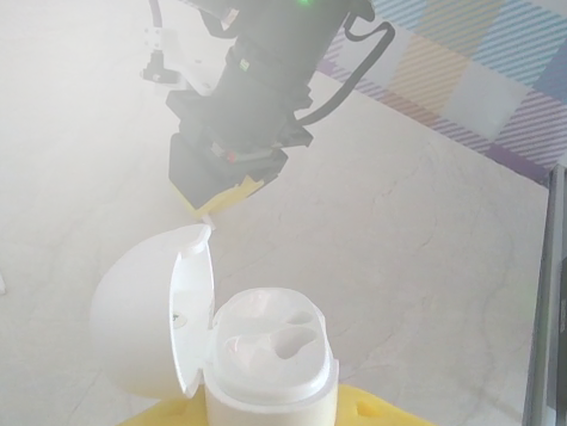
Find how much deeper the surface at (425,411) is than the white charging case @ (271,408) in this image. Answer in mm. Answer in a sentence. From the viewpoint, the surface at (425,411) is farther than the white charging case @ (271,408) by approximately 263 millimeters.
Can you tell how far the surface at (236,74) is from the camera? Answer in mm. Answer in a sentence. From the viewpoint of this photo, the surface at (236,74) is 311 millimeters away.
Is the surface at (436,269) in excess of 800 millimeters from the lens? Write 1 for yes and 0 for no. 0
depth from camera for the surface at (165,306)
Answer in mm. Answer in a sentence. Measured from the camera, the surface at (165,306) is 62 millimeters away.
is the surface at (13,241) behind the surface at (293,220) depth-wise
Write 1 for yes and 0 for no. 0
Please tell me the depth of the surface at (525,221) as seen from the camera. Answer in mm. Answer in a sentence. The distance from the camera to the surface at (525,221) is 542 millimeters.
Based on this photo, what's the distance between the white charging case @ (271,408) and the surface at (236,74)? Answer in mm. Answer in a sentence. The surface at (236,74) lies at a distance from the white charging case @ (271,408) of about 277 millimeters.
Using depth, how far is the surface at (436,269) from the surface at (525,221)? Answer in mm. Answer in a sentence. distance from the surface at (436,269) to the surface at (525,221) is roughly 175 millimeters
